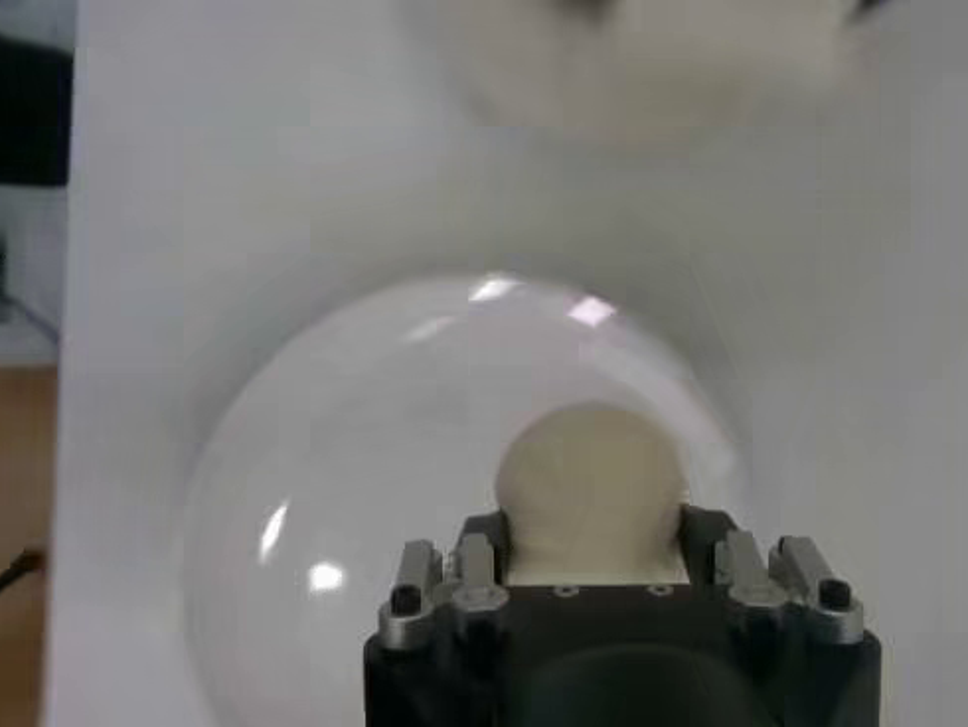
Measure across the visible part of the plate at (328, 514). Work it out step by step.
Real span ≈ 29.1 cm
Edges: (187, 597), (676, 355)
Span in the image = sqrt((676 - 187)^2 + (597 - 355)^2) = 546 px
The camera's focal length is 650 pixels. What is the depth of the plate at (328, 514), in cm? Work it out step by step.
Depth = focal length * real span / span in the image = 650 * 29.1 / 546 = 34.6 cm
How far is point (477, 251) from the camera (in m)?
0.38
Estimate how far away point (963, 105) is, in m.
0.45
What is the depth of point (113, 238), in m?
0.35
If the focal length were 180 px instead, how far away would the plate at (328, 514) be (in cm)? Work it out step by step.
Depth = focal length * real span / span in the image = 180 * 29.1 / 546 = 9.6 cm
